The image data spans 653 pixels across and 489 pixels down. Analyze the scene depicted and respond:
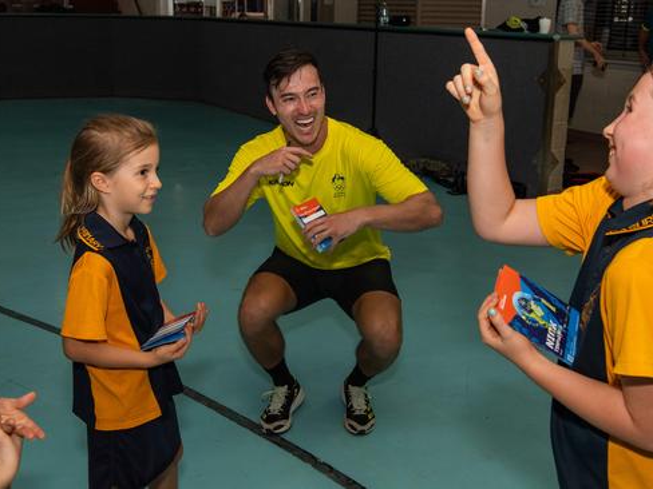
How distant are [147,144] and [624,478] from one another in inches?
57.7

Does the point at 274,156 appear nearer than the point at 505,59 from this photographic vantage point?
Yes

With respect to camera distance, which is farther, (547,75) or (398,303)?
(547,75)

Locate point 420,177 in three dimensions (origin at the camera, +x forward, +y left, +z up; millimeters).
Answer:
(7826, -889, 638)

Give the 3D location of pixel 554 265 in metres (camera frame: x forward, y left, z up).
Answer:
(5.29, -1.45, -0.13)

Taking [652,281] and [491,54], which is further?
[491,54]

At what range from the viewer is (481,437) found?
321 centimetres

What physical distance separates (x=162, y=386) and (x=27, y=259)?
3197 mm

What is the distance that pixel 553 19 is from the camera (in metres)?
10.6

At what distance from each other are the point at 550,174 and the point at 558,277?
6.33ft

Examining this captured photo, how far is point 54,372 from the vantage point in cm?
364

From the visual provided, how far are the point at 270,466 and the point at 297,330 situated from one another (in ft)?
4.24

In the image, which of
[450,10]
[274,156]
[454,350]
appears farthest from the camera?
[450,10]

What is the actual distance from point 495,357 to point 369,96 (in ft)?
18.1

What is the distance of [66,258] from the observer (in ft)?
17.2

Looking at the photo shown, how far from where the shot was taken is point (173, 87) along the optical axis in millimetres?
13388

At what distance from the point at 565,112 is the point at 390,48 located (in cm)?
238

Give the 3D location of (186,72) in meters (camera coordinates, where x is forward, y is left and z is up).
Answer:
(13.30, 2.27, 2.79)

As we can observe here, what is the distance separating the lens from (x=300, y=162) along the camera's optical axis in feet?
10.7

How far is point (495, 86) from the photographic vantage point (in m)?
1.75

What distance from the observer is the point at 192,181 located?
7589 millimetres

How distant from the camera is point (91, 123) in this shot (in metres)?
2.29

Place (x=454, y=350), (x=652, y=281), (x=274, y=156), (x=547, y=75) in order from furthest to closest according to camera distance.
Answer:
1. (x=547, y=75)
2. (x=454, y=350)
3. (x=274, y=156)
4. (x=652, y=281)
